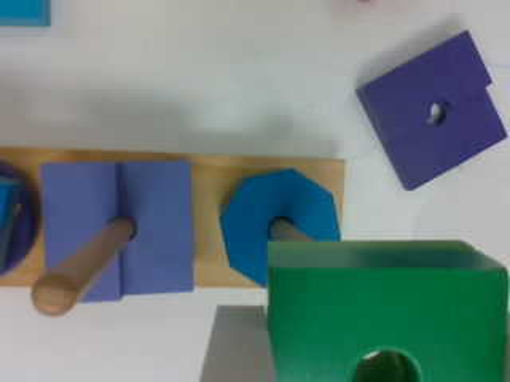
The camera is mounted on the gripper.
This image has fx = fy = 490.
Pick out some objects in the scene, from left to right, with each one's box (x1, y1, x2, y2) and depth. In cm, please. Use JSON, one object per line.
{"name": "wooden peg board", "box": [0, 148, 346, 288], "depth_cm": 31.1}
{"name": "blue block", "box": [0, 177, 22, 274], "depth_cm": 24.7}
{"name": "purple round block", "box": [0, 161, 38, 275], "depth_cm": 28.9}
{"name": "blue block", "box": [40, 162, 123, 302], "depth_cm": 26.7}
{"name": "purple square block", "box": [41, 161, 193, 301], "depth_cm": 26.7}
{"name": "blue block", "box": [118, 161, 194, 294], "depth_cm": 28.0}
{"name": "blue heptagon block", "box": [220, 169, 341, 286], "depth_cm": 28.8}
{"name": "blue heptagon block", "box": [357, 32, 507, 189], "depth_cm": 33.7}

